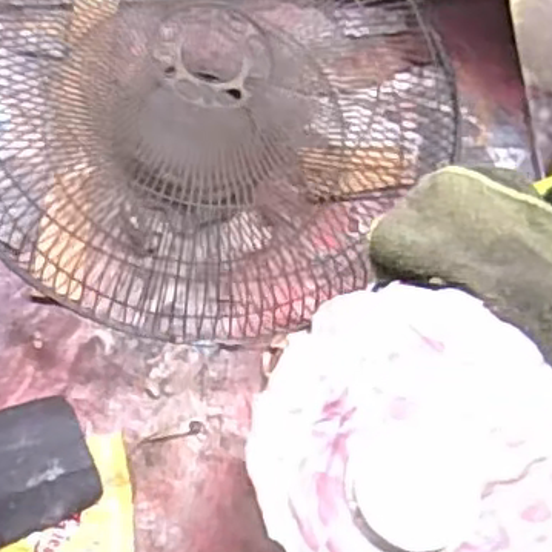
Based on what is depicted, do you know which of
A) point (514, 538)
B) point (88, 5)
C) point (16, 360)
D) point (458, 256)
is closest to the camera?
point (514, 538)

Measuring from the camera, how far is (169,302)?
28.19 inches

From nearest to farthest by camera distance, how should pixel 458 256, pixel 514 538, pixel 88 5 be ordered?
pixel 514 538
pixel 458 256
pixel 88 5

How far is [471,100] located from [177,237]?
0.30 m

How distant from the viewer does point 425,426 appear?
1.432 feet

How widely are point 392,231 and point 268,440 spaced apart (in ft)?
0.54

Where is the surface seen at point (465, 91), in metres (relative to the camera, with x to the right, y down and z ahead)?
(0.171, -0.168, 0.811)

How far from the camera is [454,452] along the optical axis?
43.3cm

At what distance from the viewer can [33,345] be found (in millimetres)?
700

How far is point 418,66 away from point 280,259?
0.22 meters

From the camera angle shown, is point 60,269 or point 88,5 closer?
point 60,269

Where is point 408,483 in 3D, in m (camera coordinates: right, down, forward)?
(0.062, 0.097, 0.427)

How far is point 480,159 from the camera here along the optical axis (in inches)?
31.00

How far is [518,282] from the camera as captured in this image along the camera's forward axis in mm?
496

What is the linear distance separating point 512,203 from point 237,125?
29.6 centimetres

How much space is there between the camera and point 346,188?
0.77 m

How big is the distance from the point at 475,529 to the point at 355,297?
0.12 metres

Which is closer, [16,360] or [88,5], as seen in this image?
[16,360]

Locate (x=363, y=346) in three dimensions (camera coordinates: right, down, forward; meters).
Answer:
(0.043, 0.035, 0.447)

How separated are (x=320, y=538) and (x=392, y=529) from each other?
0.03 m

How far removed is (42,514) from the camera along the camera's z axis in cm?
62.9

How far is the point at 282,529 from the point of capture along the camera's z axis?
42.3 cm

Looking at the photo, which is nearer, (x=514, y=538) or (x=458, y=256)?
(x=514, y=538)
